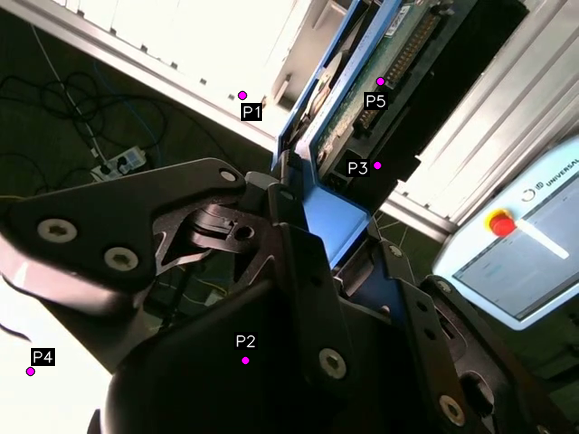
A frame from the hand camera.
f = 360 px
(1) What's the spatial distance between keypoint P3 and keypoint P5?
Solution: About 2.9 cm
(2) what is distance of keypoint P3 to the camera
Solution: About 12.8 cm
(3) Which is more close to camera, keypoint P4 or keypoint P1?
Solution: Keypoint P4
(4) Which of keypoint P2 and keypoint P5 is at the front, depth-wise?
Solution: Keypoint P2
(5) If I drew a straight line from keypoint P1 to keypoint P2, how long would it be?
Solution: About 43.3 cm
